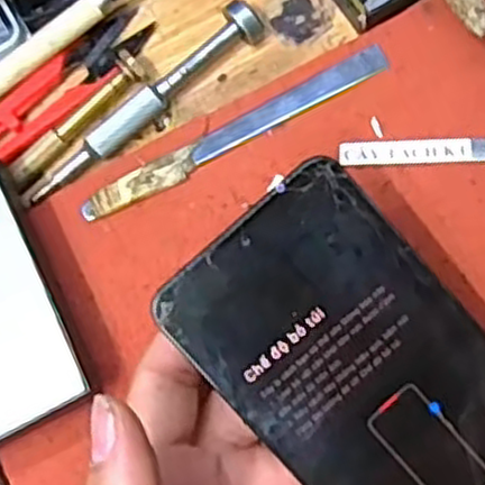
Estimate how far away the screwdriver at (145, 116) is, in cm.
31.7
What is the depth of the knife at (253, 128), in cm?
31.4
